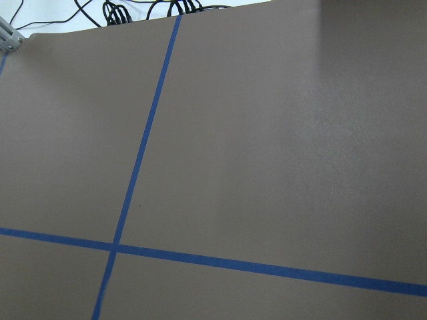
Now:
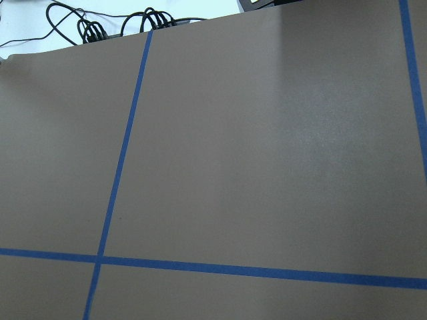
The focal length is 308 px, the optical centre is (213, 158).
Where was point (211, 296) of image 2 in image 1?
[234, 295]
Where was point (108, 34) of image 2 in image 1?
[133, 19]
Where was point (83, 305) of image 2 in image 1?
[96, 294]
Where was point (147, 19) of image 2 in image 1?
[174, 5]
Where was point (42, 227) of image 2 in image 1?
[56, 211]
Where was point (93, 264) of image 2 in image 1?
[108, 252]
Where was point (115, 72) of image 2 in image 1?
[140, 55]
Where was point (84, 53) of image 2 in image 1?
[107, 35]
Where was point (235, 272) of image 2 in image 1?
[261, 271]
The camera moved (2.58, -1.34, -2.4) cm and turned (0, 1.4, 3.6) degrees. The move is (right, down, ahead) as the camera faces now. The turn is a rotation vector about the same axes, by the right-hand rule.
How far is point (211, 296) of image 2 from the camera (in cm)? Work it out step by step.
Match in image 1: (234, 295)
Lens distortion: small
With the camera's turn undone = (234, 295) rotated by (0, -1.4, -3.6) degrees = (235, 293)
Parallax in x = 235 - 211 = 24 px
Pixels from centre = 235 - 213 = 22 px
Depth = (focal length · move right - pixels from centre · move ahead) / parallax = (308 · 2.58 - 22 · (-2.4)) / 24 = (794.64 - (-52.8)) / 24 = 847.44 / 24 = 35.3 cm
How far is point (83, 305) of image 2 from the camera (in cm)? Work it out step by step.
Match in image 1: (96, 294)
Lens distortion: small
With the camera's turn undone = (96, 294) rotated by (0, -1.4, -3.6) degrees = (96, 303)
Parallax in x = 96 - 83 = 13 px
Pixels from centre = 96 - 213 = -117 px
Depth = (focal length · move right - pixels from centre · move ahead) / parallax = (308 · 2.58 - (-117) · (-2.4)) / 13 = (794.64 - 280.8) / 13 = 513.84 / 13 = 39.5 cm
